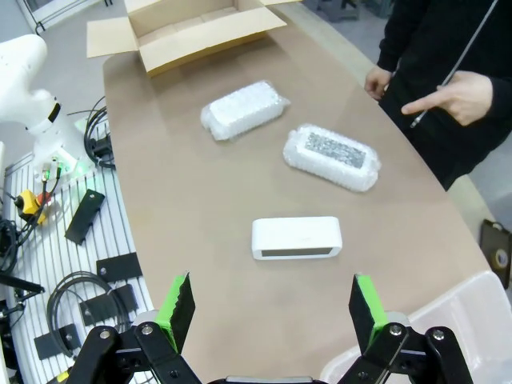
### Checking: how far is the cardboard box near (171, 27) from my camera right now? Reply in plain English.
31.6 in or so.

### How much length does the bubble wrap near (322, 152) have? Reply in plain English.
Roughly 6.9 in.

### Depth to the bubble wrap near (322, 152), please. Reply in plain English.
Somewhere near 19.8 in.

